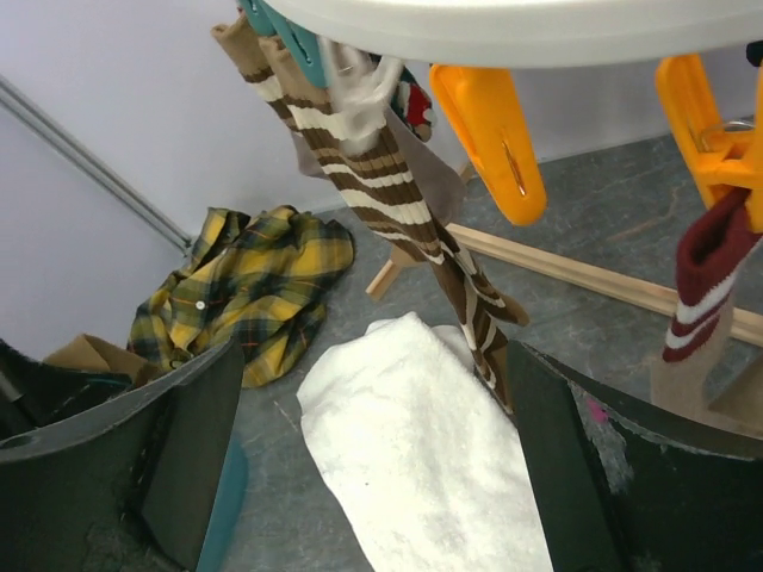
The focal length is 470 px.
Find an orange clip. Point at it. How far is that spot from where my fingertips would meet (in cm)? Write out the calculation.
Where the fingertips would meet: pixel (373, 352), depth ≈ 14.9 cm
Orange clip: pixel (478, 98), depth ≈ 12.8 cm
Forward = object depth − fingertip depth = 12.8 − 14.9 = -2.1 cm
Right of the fingertips ≈ 2.9 cm
Down from the fingertips ≈ -7.3 cm
Total distance = √(forward² + right² + down²) = √((-2.1)² + 2.9² + (-7.3)²) = 8.1 cm
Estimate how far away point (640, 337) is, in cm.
50.1
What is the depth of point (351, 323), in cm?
69.3
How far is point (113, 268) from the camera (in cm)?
92.9
